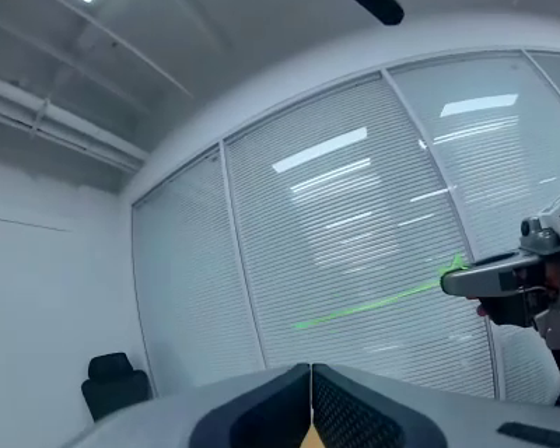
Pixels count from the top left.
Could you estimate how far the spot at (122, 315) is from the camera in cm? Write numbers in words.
one hundred forty-eight centimetres
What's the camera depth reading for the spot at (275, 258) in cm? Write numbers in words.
one hundred six centimetres
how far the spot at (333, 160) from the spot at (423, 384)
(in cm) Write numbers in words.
one hundred sixteen centimetres
